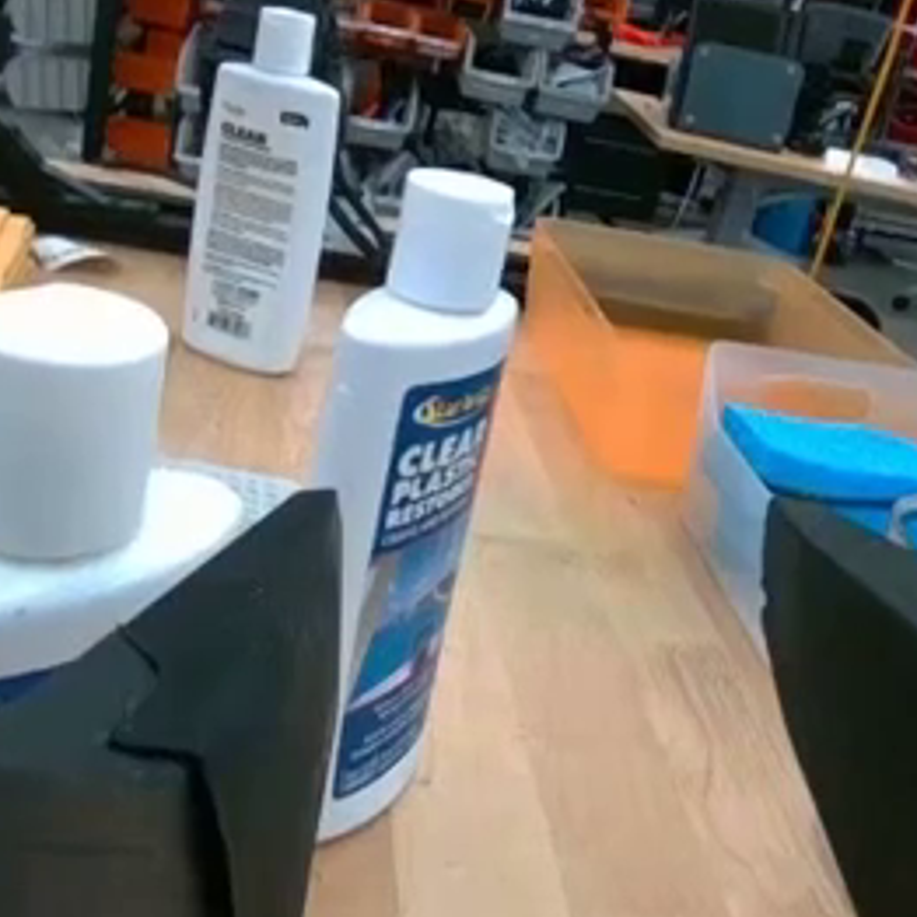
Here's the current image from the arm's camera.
Input: Scanning the image left to right, which of the white cap at 456,211 or the white bottle at 278,110 would the arm reach last?
[A] the white cap [B] the white bottle
Output: [A]
Input: Which way does the white bottle at 278,110 travel if it's shoved outward, away from the photo's middle, right or left?
[A] right [B] left
Output: [B]
Input: With focus locked on the white cap at 456,211, does the white bottle at 278,110 sit in front of the focus or behind the focus?
[A] in front of the focus [B] behind the focus
Output: [B]
Input: Suppose we store range-from-camera for the white bottle at 278,110 and the white cap at 456,211. Which gets the maximum of the two ranges, the white bottle at 278,110 or the white cap at 456,211?
[A] the white bottle [B] the white cap
Output: [A]
